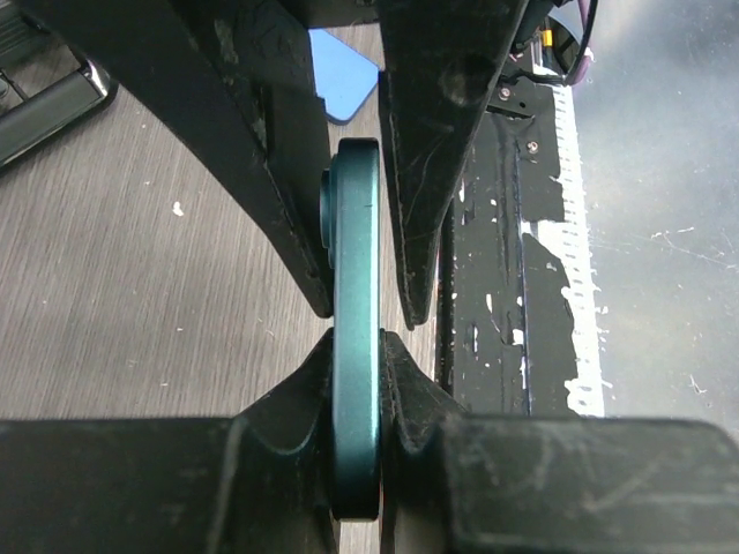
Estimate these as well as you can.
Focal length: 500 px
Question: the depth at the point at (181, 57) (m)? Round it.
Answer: About 0.07 meters

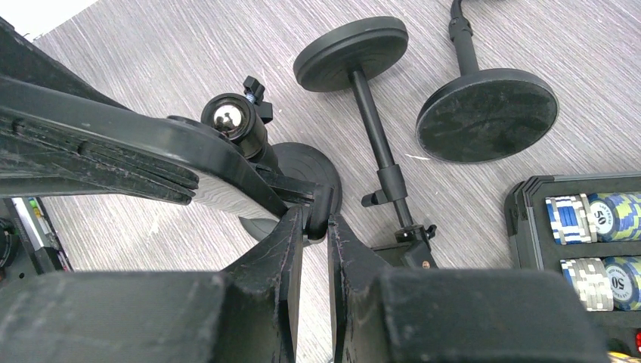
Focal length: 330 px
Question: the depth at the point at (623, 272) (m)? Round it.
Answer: About 0.25 meters

